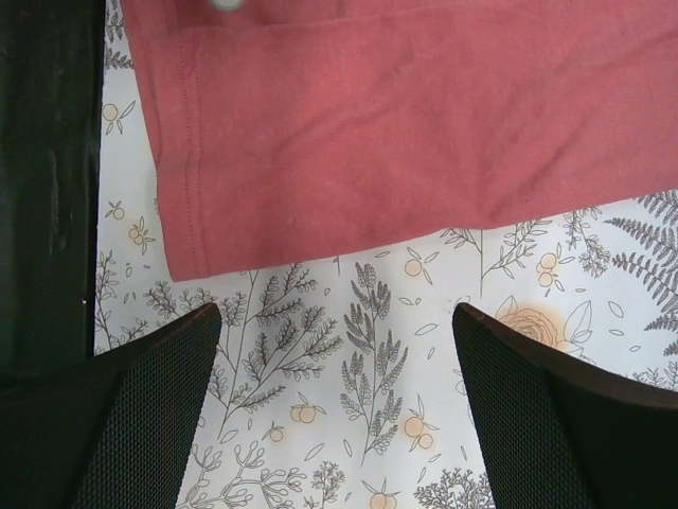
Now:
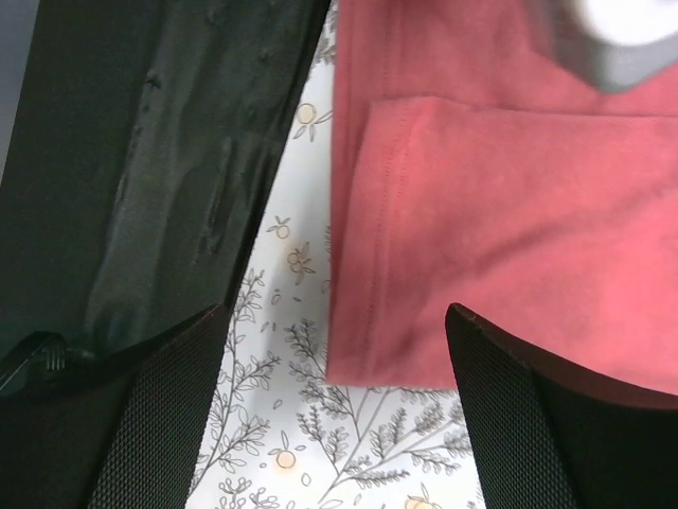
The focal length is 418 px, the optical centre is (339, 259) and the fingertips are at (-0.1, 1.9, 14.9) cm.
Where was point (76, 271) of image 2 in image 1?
out of view
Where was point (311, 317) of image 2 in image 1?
[164, 278]
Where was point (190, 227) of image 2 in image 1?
[37, 234]
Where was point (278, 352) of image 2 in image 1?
[143, 317]
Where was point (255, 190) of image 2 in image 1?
[87, 186]
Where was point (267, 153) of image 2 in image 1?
[88, 153]
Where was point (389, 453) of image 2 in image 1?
[263, 374]
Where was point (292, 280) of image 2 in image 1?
[138, 252]
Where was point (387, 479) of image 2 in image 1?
[268, 398]
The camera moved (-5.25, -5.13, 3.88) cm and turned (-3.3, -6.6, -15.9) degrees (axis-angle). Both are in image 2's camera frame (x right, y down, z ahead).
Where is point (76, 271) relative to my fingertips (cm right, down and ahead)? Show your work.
In image 1: out of view, so can't triangulate
Estimated depth ≈ 19.5 cm
Right of the camera = (x - centre x) × depth / focal length = (76 - 339) × 19.5 / 418 = -12.3 cm
Down from the camera = (y - centre y) × depth / focal length = (271 - 259) × 19.5 / 418 = 0.6 cm
From the fingertips = (right, down, depth) - fingertips = (-12.3, 0.6, 19.5) - (-0.1, 1.9, 14.9) = (-12.2, -1.3, 4.6) cm
Between the fingers? no
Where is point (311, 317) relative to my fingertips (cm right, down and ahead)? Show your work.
In image 1: (164, 278)
Lens distortion: small
Corrected for the turn = (164, 278) rotated by (3.3, 6.6, 15.9) degrees = (222, 214)
Parallax in y = 214 - 317 = -103 px
Pixels from centre = 214 - 259 = -45 px
Depth = (focal length × move down - pixels from centre × move ahead) / parallax = (418 × (-5.13) - (-45) × 3.88) / (-103) = (-2144.34 - (-174.6)) / (-103) = -1969.74 / (-103) = 19.1 cm
Right of the camera = (x - centre x) × depth / focal length = (311 - 339) × 19.1 / 418 = -1.3 cm
Down from the camera = (y - centre y) × depth / focal length = (317 - 259) × 19.1 / 418 = 2.7 cm
From the fingertips = (right, down, depth) - fingertips = (-1.3, 2.7, 19.1) - (-0.1, 1.9, 14.9) = (-1.2, 0.8, 4.2) cm
Between the fingers? no
